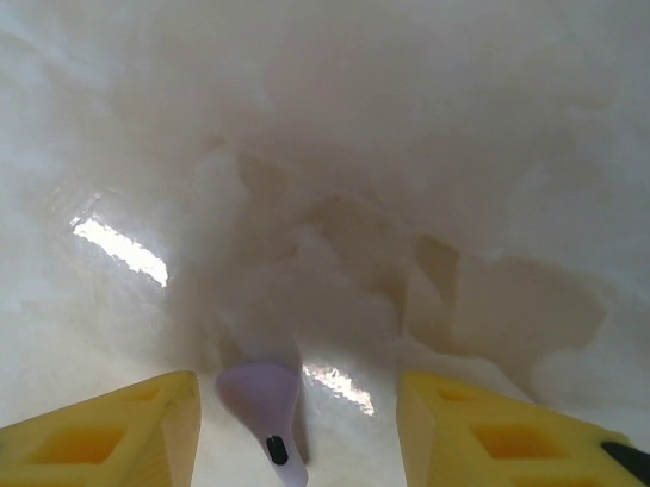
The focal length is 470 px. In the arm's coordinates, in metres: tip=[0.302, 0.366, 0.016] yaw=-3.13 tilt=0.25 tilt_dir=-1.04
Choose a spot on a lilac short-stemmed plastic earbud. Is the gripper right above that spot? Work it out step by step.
Lilac short-stemmed plastic earbud: pixel (257, 391)
Spot straight below the gripper: (299, 393)
Gap right in the image ≈ -0.008 m
Gap up in the image ≈ 0.002 m
Image right, in the arm's axes = (cos(yaw), sin(yaw)) = (cos(-3.13), sin(-3.13)) = (-1.000, -0.012)
Image up, in the arm's axes = (-sin(yaw), cos(yaw)) = (0.012, -1.000)
Move = gap right * image right + gap up * image up = -0.008 * (-1.000, -0.012) + 0.002 * (0.012, -1.000) = (0.008, -0.002) m
New position = tip + move = (0.302, 0.366) + (0.008, -0.002) = (0.310, 0.364) m
Length of the move = sqrt(0.008^2 + (-0.002)^2) = 0.008 m
Lined up (within 0.02 m)? 0.008 < 0.02, so yes
